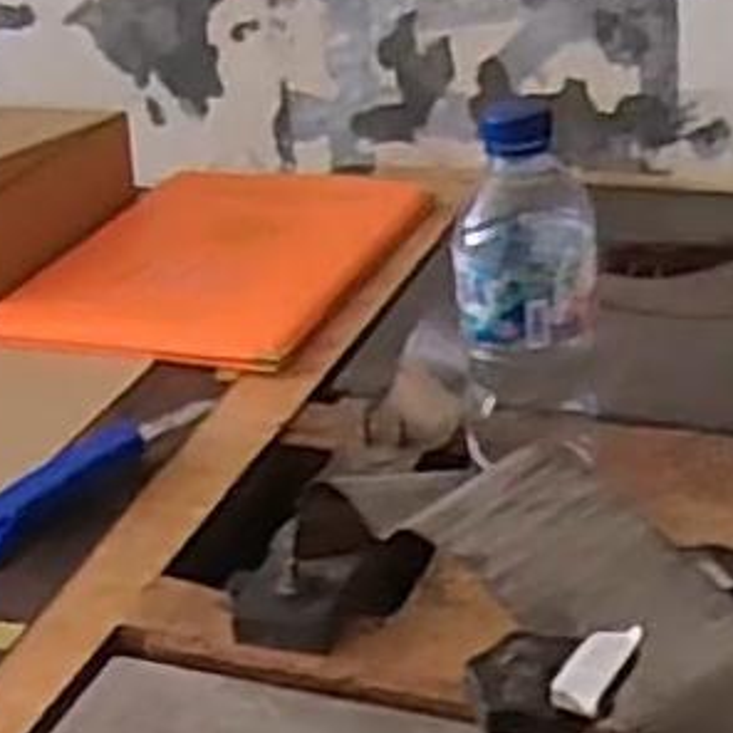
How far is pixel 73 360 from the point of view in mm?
1021

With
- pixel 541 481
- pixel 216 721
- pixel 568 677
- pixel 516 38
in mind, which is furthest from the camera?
pixel 516 38

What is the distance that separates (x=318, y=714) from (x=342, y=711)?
0.038 feet

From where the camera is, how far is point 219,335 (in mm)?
1032

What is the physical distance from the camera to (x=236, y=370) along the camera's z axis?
3.267ft

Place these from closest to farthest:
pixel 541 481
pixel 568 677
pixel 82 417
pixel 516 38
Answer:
pixel 568 677 < pixel 541 481 < pixel 82 417 < pixel 516 38

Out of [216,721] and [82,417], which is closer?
[216,721]

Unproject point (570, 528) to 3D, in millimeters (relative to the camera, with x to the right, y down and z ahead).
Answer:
(70, 55, 513)

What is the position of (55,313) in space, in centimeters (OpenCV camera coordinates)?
(-22.7, -3.9, 108.9)

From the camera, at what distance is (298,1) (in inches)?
74.93

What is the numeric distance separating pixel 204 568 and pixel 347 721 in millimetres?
165

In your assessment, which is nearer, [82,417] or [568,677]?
[568,677]

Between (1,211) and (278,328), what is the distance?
23.1 cm

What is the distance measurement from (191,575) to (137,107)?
133.1cm

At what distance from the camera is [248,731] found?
0.657 meters

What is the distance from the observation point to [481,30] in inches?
71.72

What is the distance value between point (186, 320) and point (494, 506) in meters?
0.562

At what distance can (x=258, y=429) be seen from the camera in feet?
3.048

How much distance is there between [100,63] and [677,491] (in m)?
1.404

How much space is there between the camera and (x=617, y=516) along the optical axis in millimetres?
511

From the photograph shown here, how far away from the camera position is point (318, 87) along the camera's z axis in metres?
1.926

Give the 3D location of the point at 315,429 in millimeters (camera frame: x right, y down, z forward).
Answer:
(-31, 39, 923)

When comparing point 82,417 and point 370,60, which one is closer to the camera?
point 82,417
